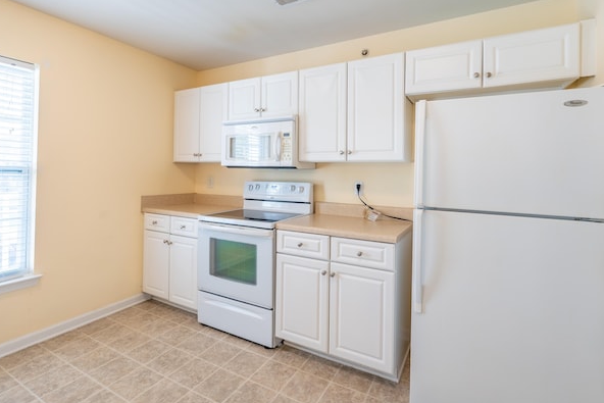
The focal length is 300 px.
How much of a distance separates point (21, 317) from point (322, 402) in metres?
2.23

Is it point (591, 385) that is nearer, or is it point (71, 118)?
point (591, 385)

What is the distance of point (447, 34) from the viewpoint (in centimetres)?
218

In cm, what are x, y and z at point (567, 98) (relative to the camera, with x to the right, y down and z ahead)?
(114, -44, 124)

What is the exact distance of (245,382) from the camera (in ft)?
6.17

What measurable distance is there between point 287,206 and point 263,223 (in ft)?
2.01

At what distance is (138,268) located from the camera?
302 centimetres

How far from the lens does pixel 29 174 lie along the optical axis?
89.2 inches

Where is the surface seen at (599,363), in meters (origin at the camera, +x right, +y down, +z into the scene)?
(1.25, 0.68, 1.22)

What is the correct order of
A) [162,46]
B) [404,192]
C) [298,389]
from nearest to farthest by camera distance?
[298,389], [404,192], [162,46]

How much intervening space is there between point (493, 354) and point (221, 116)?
107 inches

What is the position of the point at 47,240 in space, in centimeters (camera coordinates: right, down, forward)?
(-195, 30, 236)

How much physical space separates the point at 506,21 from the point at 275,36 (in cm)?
172

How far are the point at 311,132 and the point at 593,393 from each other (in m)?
2.13

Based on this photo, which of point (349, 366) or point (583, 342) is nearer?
point (583, 342)

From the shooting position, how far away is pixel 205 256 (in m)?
2.50

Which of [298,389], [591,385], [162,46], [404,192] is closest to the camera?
[591,385]

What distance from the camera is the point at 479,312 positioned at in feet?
4.63

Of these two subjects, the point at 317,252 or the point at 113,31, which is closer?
the point at 317,252

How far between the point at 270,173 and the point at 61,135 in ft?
5.58

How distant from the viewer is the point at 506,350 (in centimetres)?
136

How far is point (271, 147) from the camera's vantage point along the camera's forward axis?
2473 millimetres

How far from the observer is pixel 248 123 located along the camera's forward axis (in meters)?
2.62
